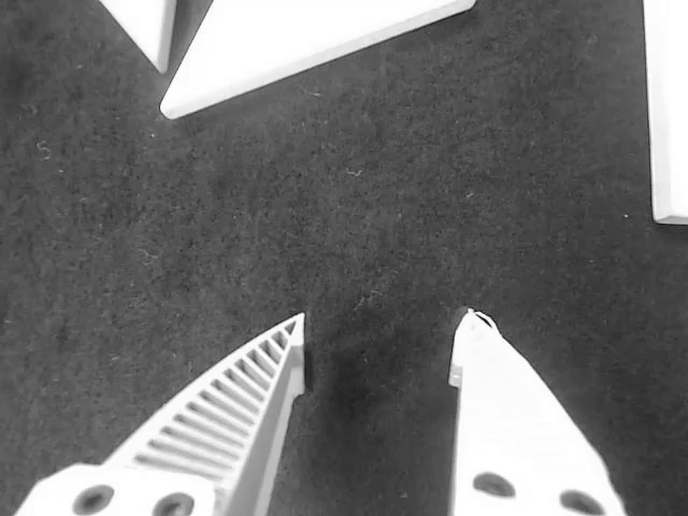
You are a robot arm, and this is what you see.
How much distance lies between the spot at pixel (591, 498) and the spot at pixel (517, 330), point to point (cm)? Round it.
7
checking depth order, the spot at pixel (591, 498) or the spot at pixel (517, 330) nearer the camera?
spot at pixel (591, 498)
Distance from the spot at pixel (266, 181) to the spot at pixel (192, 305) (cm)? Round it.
4
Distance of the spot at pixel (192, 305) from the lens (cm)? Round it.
14
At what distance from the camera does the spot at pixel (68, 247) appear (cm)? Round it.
14
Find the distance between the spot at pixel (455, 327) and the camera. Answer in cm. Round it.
14
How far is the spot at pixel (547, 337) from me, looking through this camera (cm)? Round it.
13
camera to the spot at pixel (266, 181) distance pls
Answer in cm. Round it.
14
